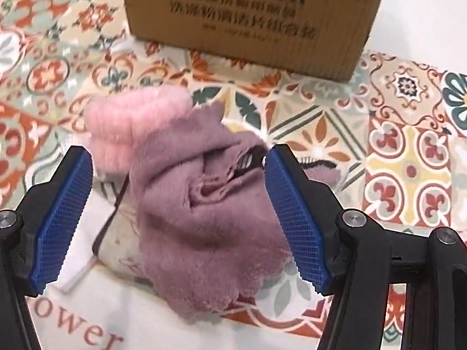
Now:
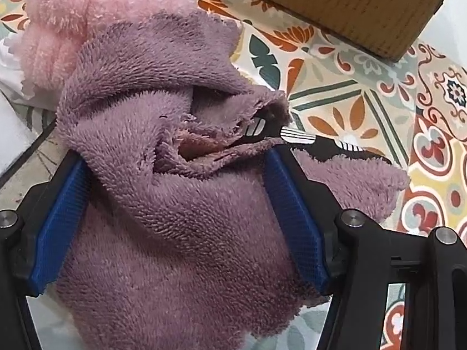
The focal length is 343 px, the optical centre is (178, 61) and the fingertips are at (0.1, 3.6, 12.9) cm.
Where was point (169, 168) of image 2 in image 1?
[198, 202]
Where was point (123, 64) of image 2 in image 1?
[162, 155]
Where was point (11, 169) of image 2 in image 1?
[107, 224]
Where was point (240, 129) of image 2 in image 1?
[231, 171]
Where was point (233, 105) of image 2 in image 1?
[227, 155]
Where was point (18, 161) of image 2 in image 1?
[109, 219]
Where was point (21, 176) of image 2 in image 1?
[113, 227]
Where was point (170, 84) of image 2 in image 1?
[189, 157]
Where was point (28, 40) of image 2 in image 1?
[97, 149]
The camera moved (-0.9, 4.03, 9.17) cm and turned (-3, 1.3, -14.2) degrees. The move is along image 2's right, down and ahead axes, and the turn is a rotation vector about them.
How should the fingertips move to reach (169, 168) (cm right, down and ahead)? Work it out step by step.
Match in image 1: (198, 202)
Lens distortion: too large to triangulate
Depth by eye ≈ 9.7 cm
Right of the camera = (x - centre x) * depth / focal length = (169 - 178) * 9.7 / 343 = -0.3 cm
Down from the camera = (y - centre y) * depth / focal length = (168 - 61) * 9.7 / 343 = 3.0 cm
Offset = (right, down, depth) - fingertips = (-0.3, 3.0, 9.7) - (0.1, 3.6, 12.9) = (-0.4, -0.6, -3.2) cm
Between the fingers? maybe
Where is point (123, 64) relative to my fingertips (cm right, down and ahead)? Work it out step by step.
Match in image 1: (162, 155)
Lens distortion: small
With the camera's turn undone = (162, 155) rotated by (3, -1.3, 14.2) degrees = (134, 129)
Parallax in y = 129 - 64 = 65 px
Pixels from centre = 129 - 61 = 68 px
Depth = (focal length * move down - pixels from centre * move ahead) / parallax = (343 * 4.03 - 68 * 9.17) / 65 = (1382.29 - 623.56) / 65 = 758.73 / 65 = 11.7 cm
Right of the camera = (x - centre x) * depth / focal length = (123 - 178) * 11.7 / 343 = -1.9 cm
Down from the camera = (y - centre y) * depth / focal length = (64 - 61) * 11.7 / 343 = 0.1 cm
Offset = (right, down, depth) - fingertips = (-1.9, 0.1, 11.7) - (0.1, 3.6, 12.9) = (-2.0, -3.5, -1.2) cm
Between the fingers? no
